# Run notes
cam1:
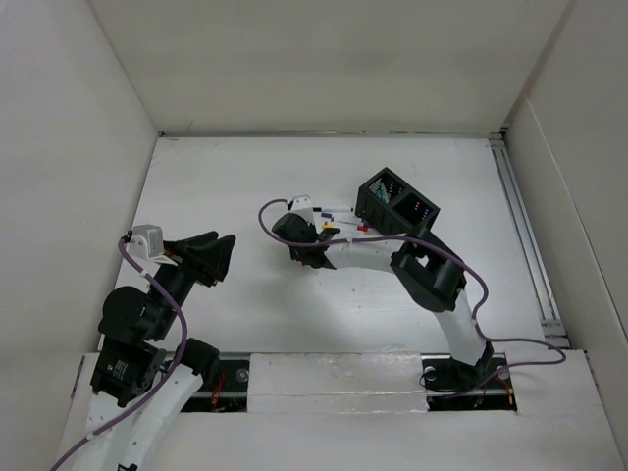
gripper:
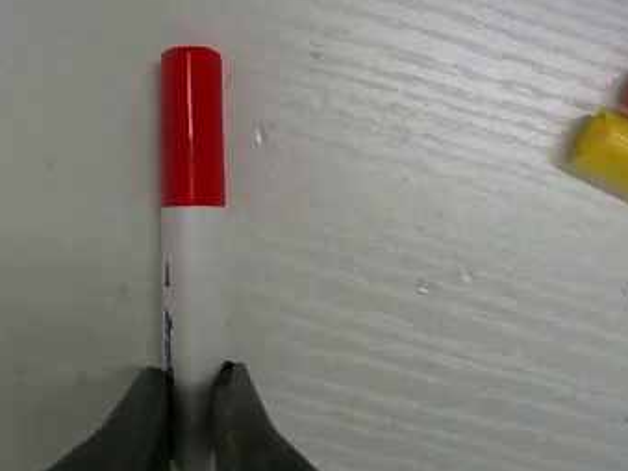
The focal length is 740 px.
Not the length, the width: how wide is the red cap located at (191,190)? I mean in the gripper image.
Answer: 0.5 inches
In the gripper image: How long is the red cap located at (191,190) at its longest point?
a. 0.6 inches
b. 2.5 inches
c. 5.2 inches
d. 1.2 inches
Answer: d.
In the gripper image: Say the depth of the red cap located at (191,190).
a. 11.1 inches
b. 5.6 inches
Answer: b.
